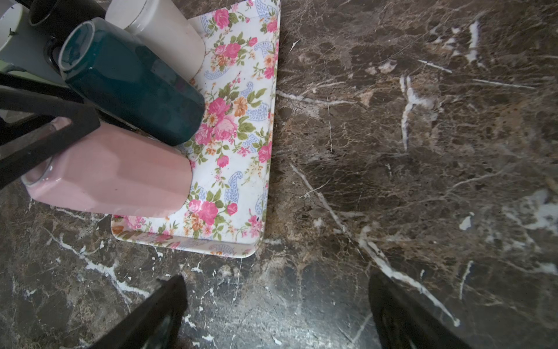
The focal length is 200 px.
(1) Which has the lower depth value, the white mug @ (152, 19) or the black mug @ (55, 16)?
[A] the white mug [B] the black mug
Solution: [A] the white mug
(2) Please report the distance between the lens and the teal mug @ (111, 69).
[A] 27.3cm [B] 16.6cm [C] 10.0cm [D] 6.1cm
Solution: [B] 16.6cm
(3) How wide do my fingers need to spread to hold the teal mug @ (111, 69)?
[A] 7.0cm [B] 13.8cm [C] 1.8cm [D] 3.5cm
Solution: [A] 7.0cm
